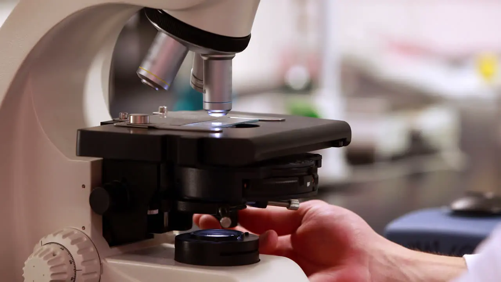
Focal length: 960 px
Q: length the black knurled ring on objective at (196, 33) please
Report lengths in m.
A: Looks like 0.064 meters.
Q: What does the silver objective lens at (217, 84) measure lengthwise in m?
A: I'd guess 0.037 meters.
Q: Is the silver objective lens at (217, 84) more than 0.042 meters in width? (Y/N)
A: N
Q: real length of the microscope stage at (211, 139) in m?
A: It comes to about 0.159 meters.
